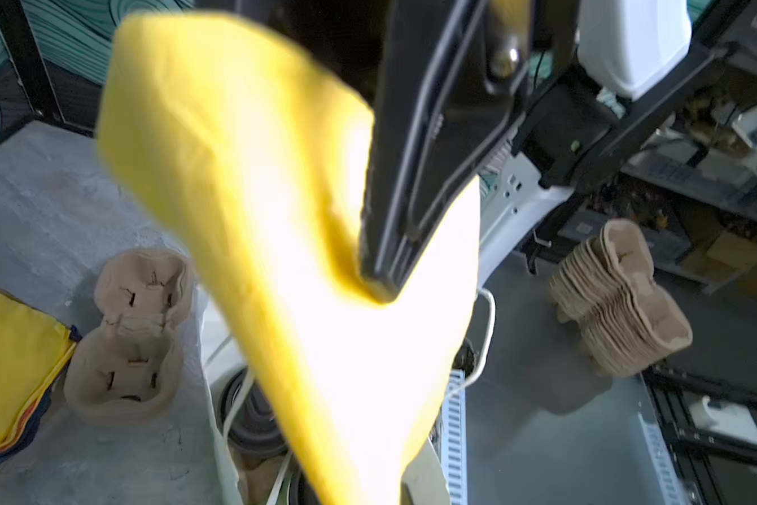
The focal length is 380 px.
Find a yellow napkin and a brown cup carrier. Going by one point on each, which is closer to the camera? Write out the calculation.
Yellow napkin: at (233, 134), depth ≈ 6.3 cm
Brown cup carrier: at (124, 372), depth ≈ 46.3 cm
Compare the depths: 6.3 < 46.3
Answer: yellow napkin
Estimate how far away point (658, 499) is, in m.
0.584
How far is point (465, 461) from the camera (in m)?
0.533
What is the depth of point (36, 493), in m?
0.398
